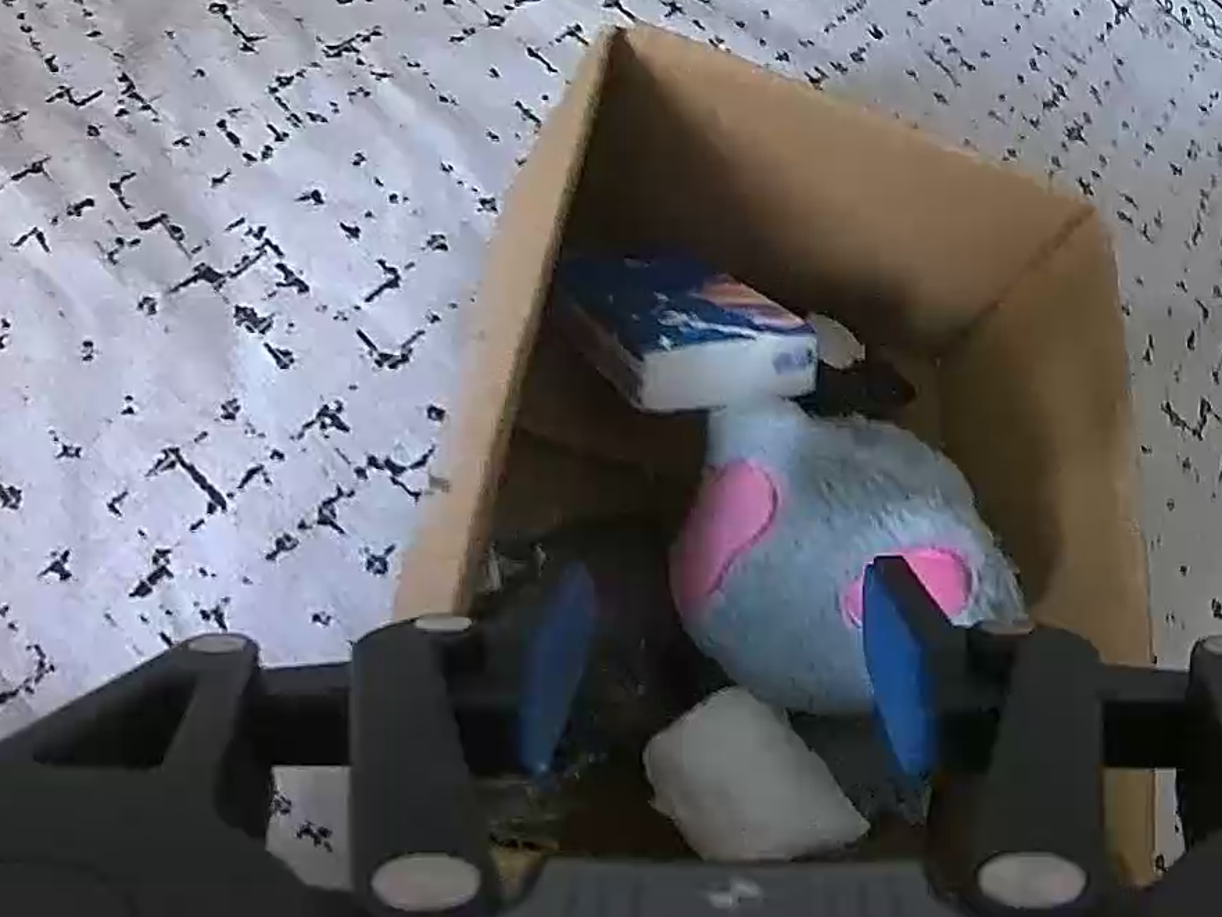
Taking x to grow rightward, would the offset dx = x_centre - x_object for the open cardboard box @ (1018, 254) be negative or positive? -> Negative.
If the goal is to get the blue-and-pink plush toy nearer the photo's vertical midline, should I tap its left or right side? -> Right.
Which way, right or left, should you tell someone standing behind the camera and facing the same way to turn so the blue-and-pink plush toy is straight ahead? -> Right.
